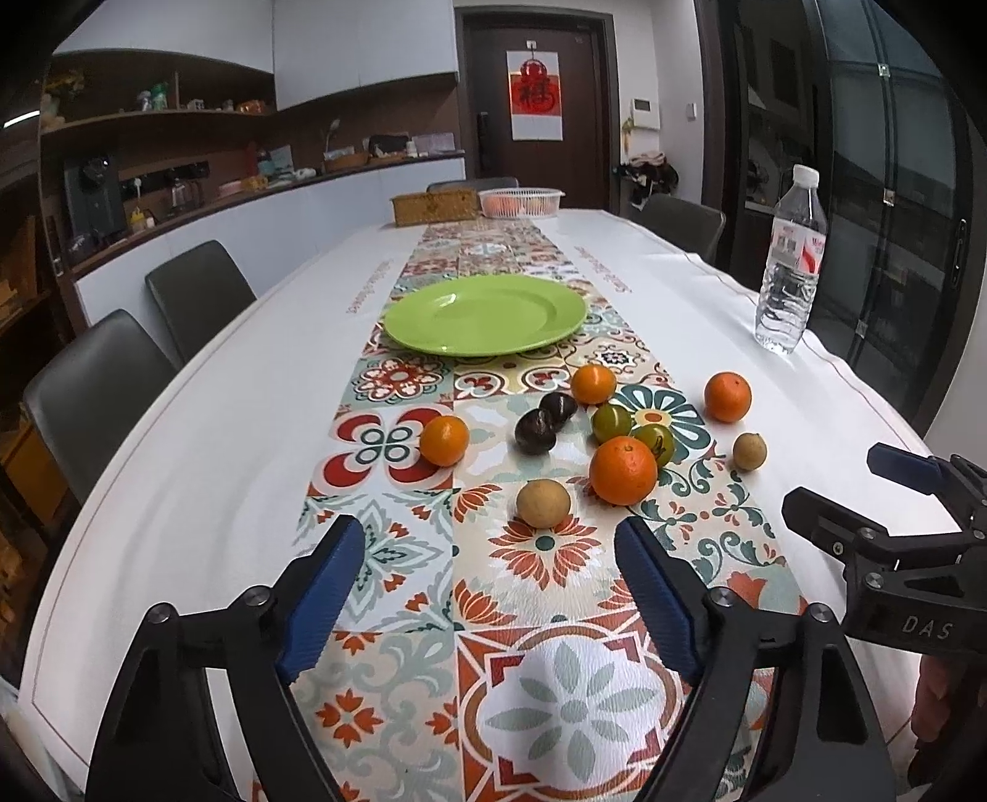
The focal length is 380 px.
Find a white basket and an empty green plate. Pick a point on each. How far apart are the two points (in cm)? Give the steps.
White basket: pixel (522, 202), depth ≈ 97.1 cm
Empty green plate: pixel (485, 315), depth ≈ 41.4 cm
Difference across the image ≈ 52.1 cm
Depth difference = 97.1 - 41.4 = 55.7 cm
Distance = sqrt(difference across the image^2 + depth difference^2) = sqrt(52.1^2 + 55.7^2) = 76.3 cm
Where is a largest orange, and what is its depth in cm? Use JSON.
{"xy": [623, 471], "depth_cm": 19.2}
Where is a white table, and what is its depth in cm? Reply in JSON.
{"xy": [185, 469], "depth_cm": 25.0}
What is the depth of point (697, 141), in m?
1.384
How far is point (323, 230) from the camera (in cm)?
179.1
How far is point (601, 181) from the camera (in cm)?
210.4
